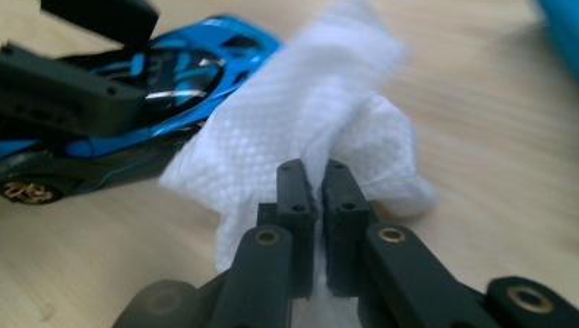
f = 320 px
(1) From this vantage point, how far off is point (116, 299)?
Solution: 4.4 inches
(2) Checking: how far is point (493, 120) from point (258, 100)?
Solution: 3.7 inches
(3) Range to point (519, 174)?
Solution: 4.5 inches
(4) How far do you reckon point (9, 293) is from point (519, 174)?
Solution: 7.7 inches
